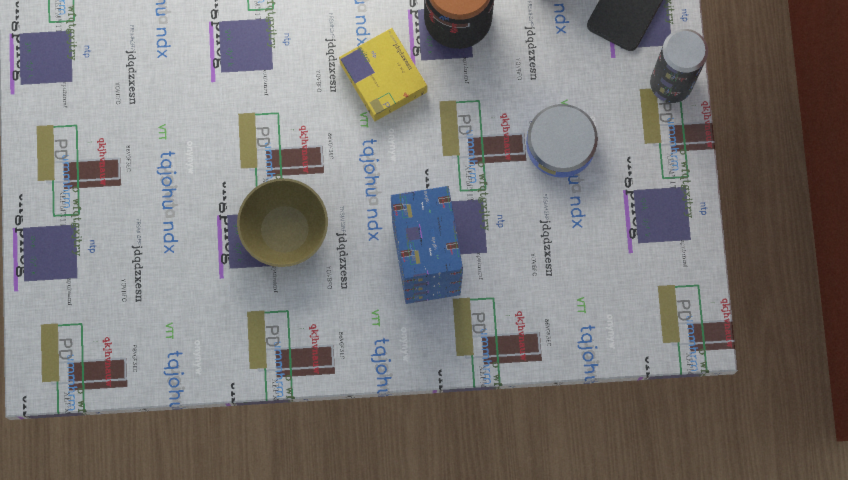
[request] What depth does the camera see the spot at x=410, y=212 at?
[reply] roughly 2.15 meters
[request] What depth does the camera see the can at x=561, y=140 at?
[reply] roughly 2.29 meters
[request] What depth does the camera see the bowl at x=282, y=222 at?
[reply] roughly 2.30 meters
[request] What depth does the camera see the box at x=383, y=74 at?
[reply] roughly 2.32 meters
